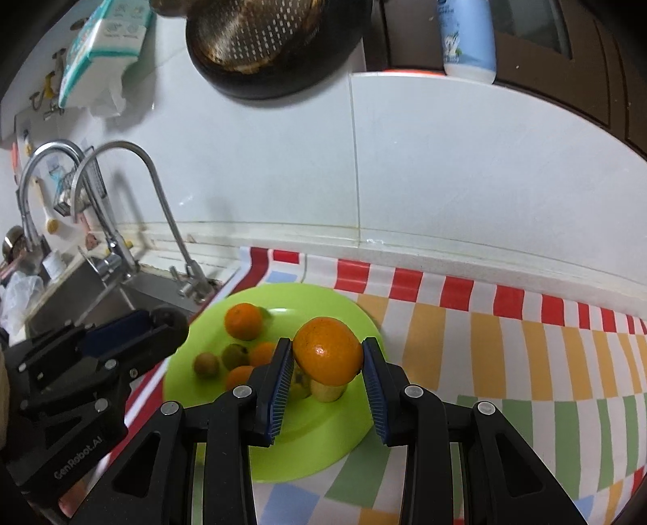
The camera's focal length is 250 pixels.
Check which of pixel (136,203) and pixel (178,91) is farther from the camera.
pixel (136,203)
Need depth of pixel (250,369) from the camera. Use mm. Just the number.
185
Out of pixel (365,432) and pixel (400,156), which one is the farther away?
pixel (400,156)
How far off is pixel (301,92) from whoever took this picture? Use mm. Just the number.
212
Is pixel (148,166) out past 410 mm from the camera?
No.
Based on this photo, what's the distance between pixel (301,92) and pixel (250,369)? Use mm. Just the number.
277
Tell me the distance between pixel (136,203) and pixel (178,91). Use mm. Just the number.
308
